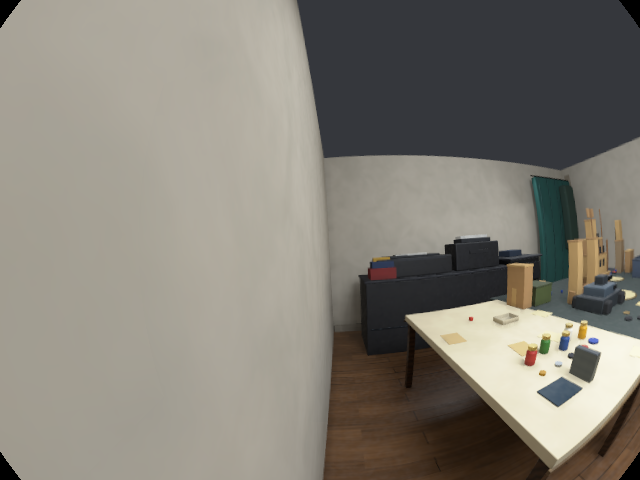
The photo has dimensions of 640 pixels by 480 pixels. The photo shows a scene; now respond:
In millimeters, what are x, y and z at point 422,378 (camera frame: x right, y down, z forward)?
(1043, 1410, 1900)

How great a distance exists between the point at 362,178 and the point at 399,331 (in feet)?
8.255

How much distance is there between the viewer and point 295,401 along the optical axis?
50.8cm

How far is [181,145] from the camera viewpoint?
0.537 feet

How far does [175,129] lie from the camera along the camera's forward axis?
0.152m

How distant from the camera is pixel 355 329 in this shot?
365.9 cm

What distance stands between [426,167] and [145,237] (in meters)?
4.358

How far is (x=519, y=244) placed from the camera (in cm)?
350.9

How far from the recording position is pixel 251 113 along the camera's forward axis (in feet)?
1.105

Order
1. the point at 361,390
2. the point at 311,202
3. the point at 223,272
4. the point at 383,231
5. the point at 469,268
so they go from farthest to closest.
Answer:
1. the point at 383,231
2. the point at 469,268
3. the point at 361,390
4. the point at 311,202
5. the point at 223,272

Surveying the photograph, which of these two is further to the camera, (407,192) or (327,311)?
(407,192)

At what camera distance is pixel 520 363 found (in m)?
0.700

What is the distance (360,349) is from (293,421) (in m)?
2.701

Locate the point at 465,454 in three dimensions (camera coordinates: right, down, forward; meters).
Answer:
(0.919, 1.355, 0.790)

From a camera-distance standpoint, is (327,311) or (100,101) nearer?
(100,101)

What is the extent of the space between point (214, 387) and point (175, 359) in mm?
70

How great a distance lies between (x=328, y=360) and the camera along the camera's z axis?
1.946 m

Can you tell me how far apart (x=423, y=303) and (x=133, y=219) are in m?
2.998

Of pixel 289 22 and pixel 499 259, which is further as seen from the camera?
pixel 499 259

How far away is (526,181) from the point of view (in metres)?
3.545

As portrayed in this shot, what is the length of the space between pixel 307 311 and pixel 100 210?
83.5 centimetres

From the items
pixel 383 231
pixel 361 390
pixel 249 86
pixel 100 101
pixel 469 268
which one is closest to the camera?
pixel 100 101

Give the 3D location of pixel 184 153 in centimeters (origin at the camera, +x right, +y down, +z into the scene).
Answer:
(-11.9, -7.6, 16.9)
